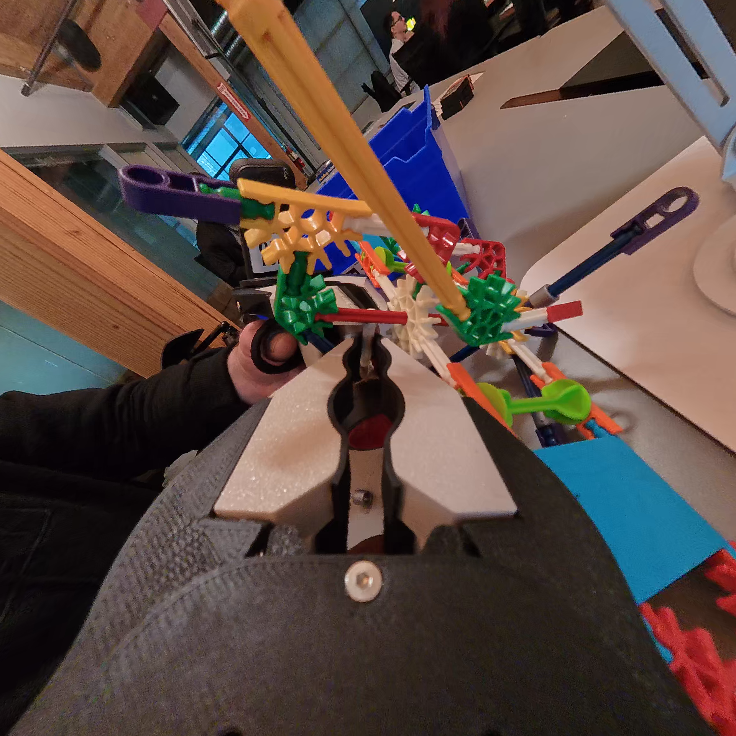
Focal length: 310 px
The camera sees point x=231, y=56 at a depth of 476.6 centimeters.
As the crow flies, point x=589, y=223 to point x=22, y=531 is 51.3 centimeters.
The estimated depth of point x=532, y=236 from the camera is 24.7 centimeters.
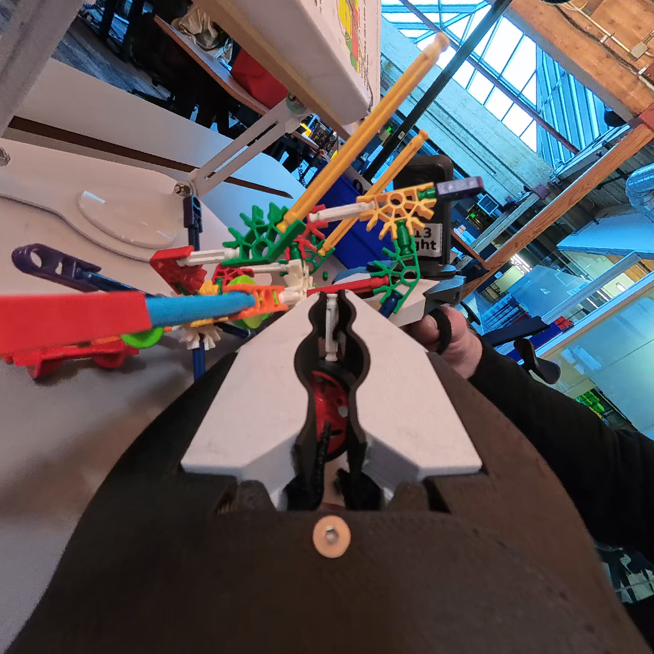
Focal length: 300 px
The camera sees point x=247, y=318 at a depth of 11.3 centimeters.
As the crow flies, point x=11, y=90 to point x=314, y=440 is 20.0 centimeters.
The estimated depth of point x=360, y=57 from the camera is 25.8 centimeters.
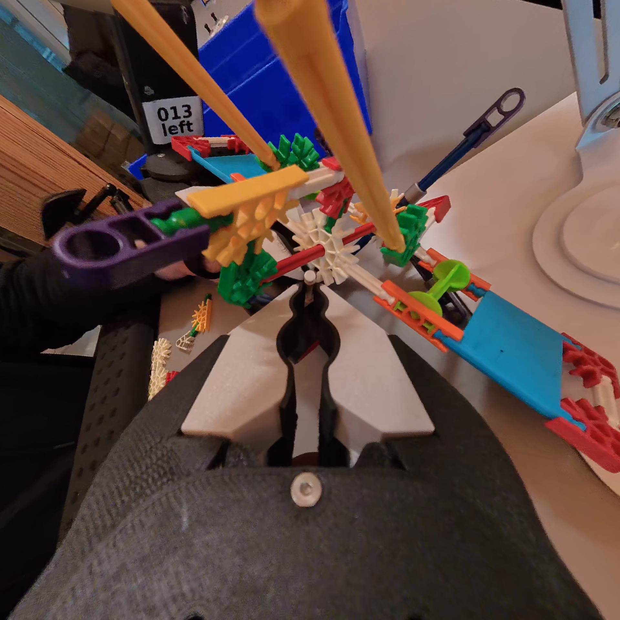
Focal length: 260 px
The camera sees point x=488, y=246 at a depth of 17.2 centimeters.
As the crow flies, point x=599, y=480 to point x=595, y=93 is 19.6 centimeters.
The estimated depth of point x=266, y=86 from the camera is 23.0 centimeters.
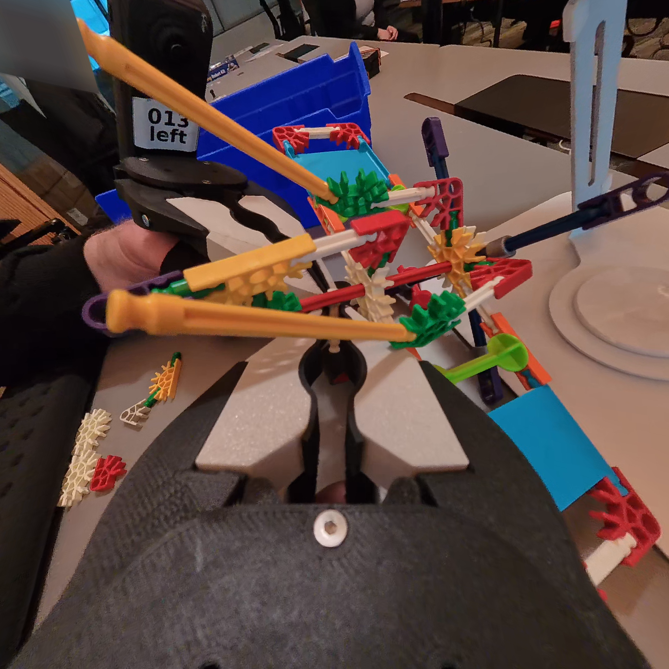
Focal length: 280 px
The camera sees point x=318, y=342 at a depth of 10.4 centimeters.
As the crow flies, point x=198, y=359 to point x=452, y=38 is 283.5 centimeters.
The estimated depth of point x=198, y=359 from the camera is 25.4 centimeters.
